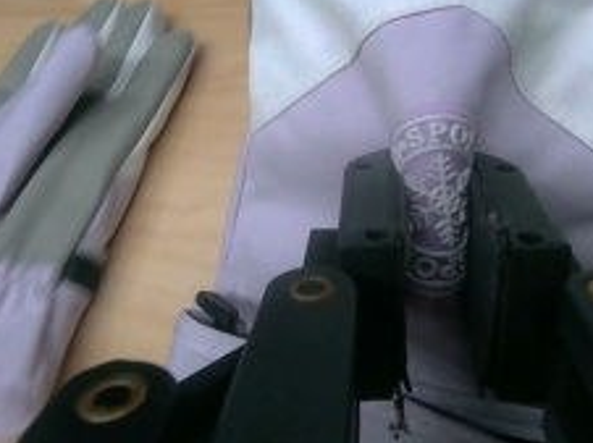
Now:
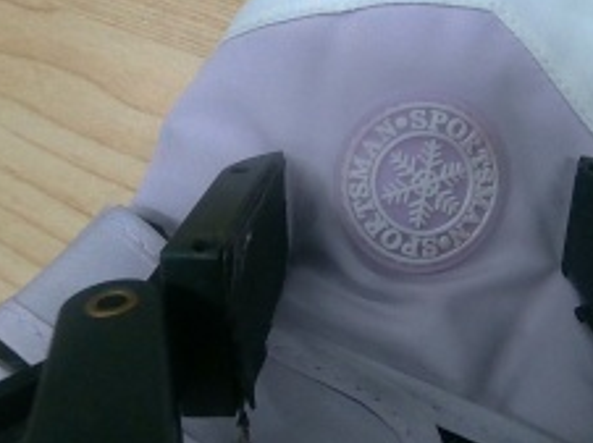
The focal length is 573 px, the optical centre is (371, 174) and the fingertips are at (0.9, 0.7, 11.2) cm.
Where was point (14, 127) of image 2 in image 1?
[196, 279]
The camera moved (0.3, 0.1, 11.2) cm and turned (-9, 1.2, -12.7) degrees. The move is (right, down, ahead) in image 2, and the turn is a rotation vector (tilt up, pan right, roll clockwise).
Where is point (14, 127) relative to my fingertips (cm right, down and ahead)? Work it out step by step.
In image 1: (196, 279)
Lens distortion: small
Corrected for the turn = (196, 279) rotated by (9, -1.2, 12.7) degrees = (176, 147)
Disparity in x = 176 - 14 = 162 px
Pixels from centre = 176 - 371 = -195 px
Depth = (focal length × move right - pixels from centre × move ahead) / disparity = (573 × 0.3 - (-195) × 11.2) / 162 = (171.9 - (-2184)) / 162 = 2355.9 / 162 = 14.5 cm
Right of the camera = (x - centre x) × depth / focal length = (14 - 371) × 14.5 / 573 = -9.0 cm
Down from the camera = (y - centre y) × depth / focal length = (127 - 174) × 14.5 / 573 = -1.2 cm
From the fingertips = (right, down, depth) - fingertips = (-9.0, -1.2, 14.5) - (0.9, 0.7, 11.2) = (-9.9, -1.9, 3.3) cm
Would the fingertips close on that exact spot? no
